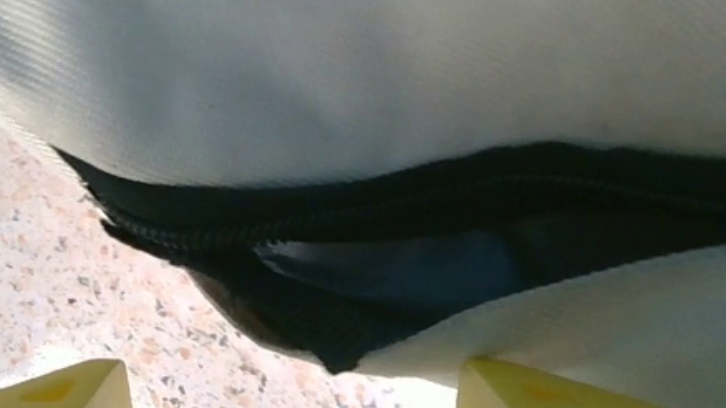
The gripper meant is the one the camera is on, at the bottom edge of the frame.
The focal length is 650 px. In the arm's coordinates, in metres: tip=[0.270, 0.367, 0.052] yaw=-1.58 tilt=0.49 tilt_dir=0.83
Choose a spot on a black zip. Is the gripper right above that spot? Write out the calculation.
Black zip: at (297, 218)
Where the gripper would land: (307, 369)
Gap right in the image ≈ -0.002 m
Gap up in the image ≈ 0.023 m
Image right, in the arm's axes = (cos(yaw), sin(yaw)) = (cos(-1.58), sin(-1.58)) = (-0.009, -1.000)
Image up, in the arm's axes = (-sin(yaw), cos(yaw)) = (1.000, -0.009)
Move = gap right × image right + gap up × image up = -0.002 × (-0.009, -1.000) + 0.023 × (1.000, -0.009) = (0.023, 0.002) m
Goal = tip + move = (0.270, 0.367) + (0.023, 0.002) = (0.293, 0.369) m
Distance to move = √(0.023² + 0.002²) = 0.023 m
Lined up (within 0.02 m)? 0.023 ≥ 0.02, so no
